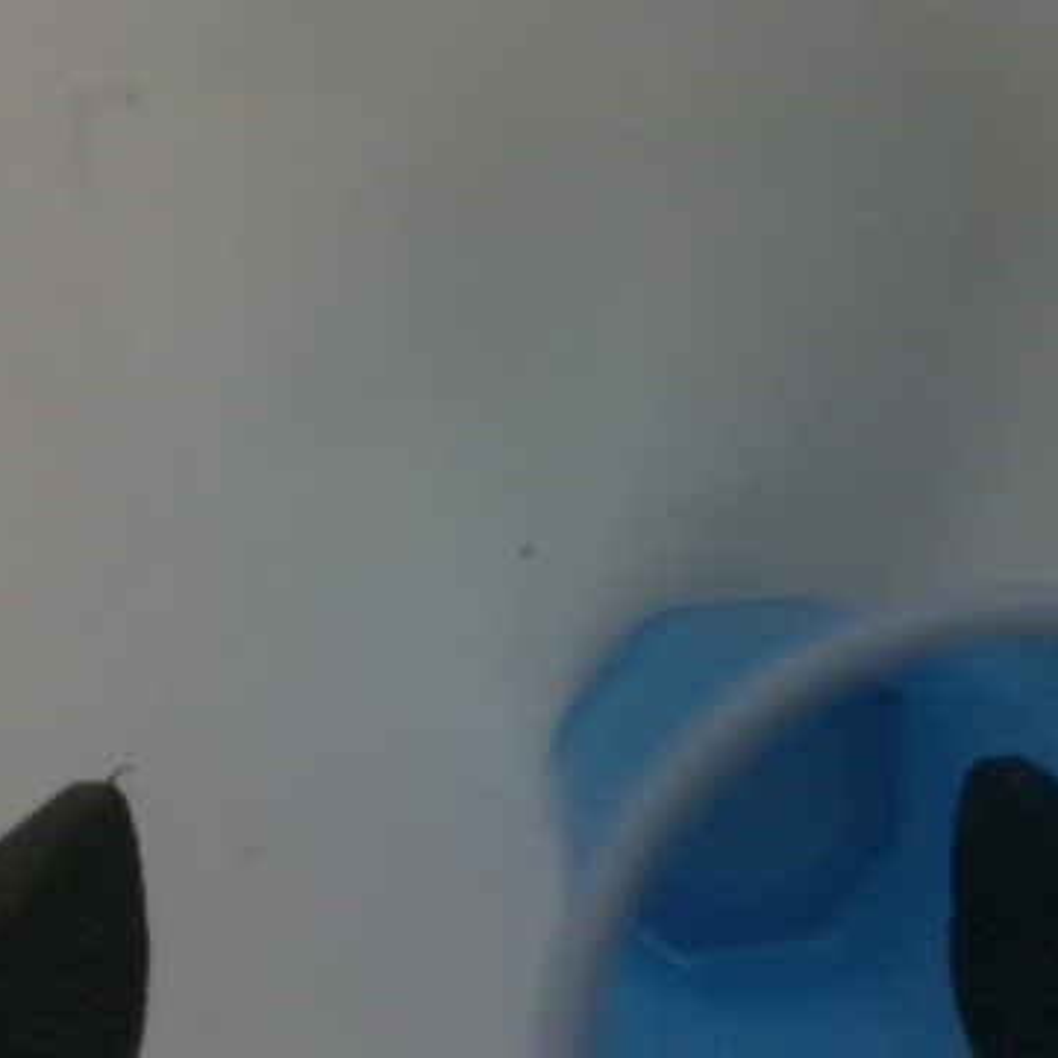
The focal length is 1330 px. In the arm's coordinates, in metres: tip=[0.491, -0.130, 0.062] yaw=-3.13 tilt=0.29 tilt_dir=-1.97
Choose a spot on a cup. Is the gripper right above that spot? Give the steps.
Cup: pixel (742, 747)
Spot straight below the gripper: (491, 705)
Offset right in the picture ≈ 0.032 m
Offset up in the picture ≈ -0.006 m
Picture right, in the arm's axes = (cos(yaw), sin(yaw)) = (cos(-3.13), sin(-3.13)) = (-1.000, -0.012)
Picture up, in the arm's axes = (-sin(yaw), cos(yaw)) = (0.012, -1.000)
Move = offset right × picture right + offset up × picture up = 0.032 × (-1.000, -0.012) + (-0.006) × (0.012, -1.000) = (-0.032, 0.006) m
New position = tip + move = (0.491, -0.130) + (-0.032, 0.006) = (0.459, -0.124) m
Length of the move = √((-0.032)² + 0.006²) = 0.033 m
Lined up (within 0.02 m)? 0.033 ≥ 0.02, so no
